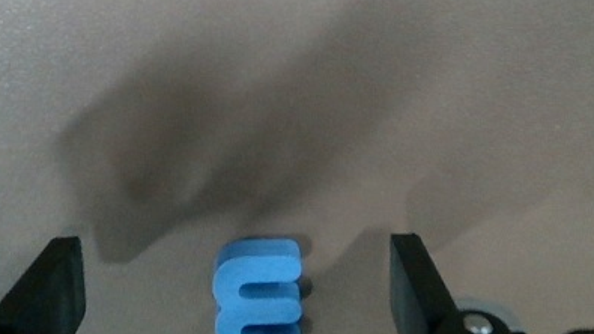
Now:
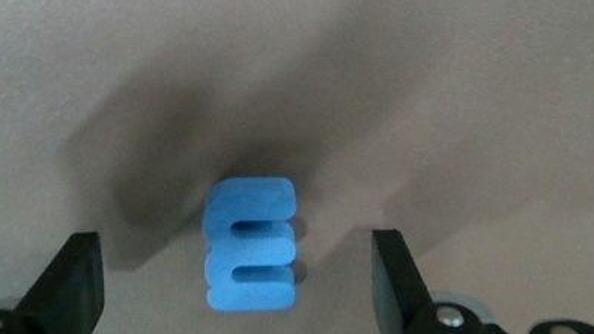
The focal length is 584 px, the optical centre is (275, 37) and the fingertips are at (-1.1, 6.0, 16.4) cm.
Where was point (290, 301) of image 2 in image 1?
out of view
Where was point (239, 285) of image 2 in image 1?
out of view
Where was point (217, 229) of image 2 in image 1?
[227, 289]
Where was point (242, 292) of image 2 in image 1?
out of view
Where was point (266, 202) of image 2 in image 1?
[274, 265]
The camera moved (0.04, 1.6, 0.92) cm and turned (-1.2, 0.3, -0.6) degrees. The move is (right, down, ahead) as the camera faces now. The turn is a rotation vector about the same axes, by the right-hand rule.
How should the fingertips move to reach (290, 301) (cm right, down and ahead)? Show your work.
Same point in image 1: out of view, so can't triangulate
Depth by eye ≈ 15.2 cm
Right of the camera = (x - centre x) × depth / focal length = (290 - 275) × 15.2 / 584 = 0.4 cm
Down from the camera = (y - centre y) × depth / focal length = (301 - 37) × 15.2 / 584 = 6.9 cm
From the fingertips = (right, down, depth) - fingertips = (0.4, 6.9, 15.2) - (-1.1, 6.0, 16.4) = (1.5, 0.9, -1.2) cm
Between the fingers? yes
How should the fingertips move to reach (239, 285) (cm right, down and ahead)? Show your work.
Same point in image 1: out of view, so can't triangulate
Depth by eye ≈ 15.1 cm
Right of the camera = (x - centre x) × depth / focal length = (239 - 275) × 15.1 / 584 = -0.9 cm
Down from the camera = (y - centre y) × depth / focal length = (285 - 37) × 15.1 / 584 = 6.4 cm
From the fingertips = (right, down, depth) - fingertips = (-0.9, 6.4, 15.1) - (-1.1, 6.0, 16.4) = (0.2, 0.4, -1.3) cm
Between the fingers? yes
